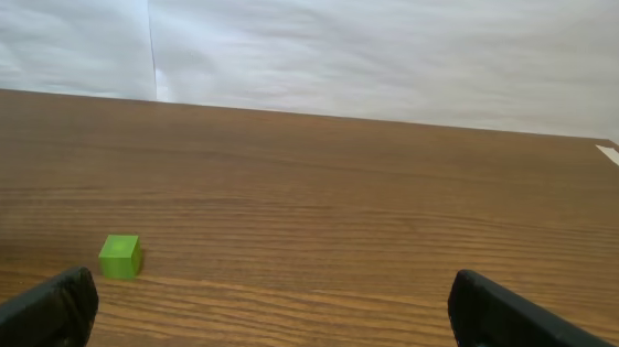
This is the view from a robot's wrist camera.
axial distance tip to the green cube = 0.157 m
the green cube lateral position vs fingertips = left by 0.127 m
